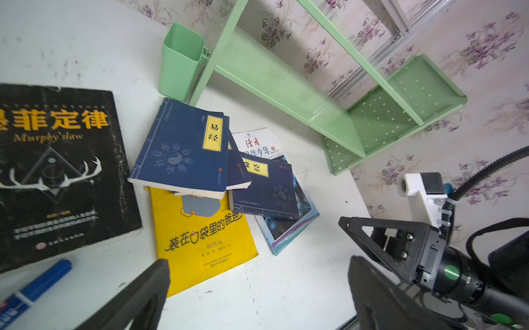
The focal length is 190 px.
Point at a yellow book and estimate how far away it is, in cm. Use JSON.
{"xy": [200, 237], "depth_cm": 28.1}
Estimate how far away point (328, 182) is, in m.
0.605
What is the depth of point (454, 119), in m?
0.591
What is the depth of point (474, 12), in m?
0.578
